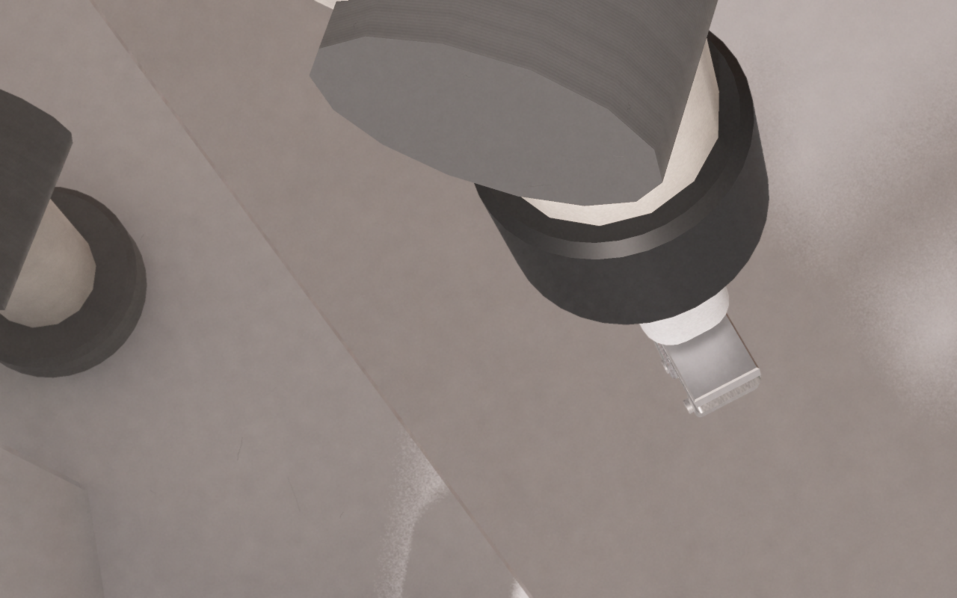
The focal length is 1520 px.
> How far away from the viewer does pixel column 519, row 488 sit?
5 feet.
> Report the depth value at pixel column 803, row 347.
5 feet.
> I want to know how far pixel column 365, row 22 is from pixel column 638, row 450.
4 feet.
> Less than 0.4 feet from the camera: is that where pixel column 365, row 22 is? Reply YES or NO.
NO.
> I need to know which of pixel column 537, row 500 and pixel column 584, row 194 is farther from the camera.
Pixel column 537, row 500.
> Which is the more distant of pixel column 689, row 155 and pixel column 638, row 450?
Pixel column 638, row 450.
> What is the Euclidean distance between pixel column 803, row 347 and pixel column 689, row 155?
4 feet.
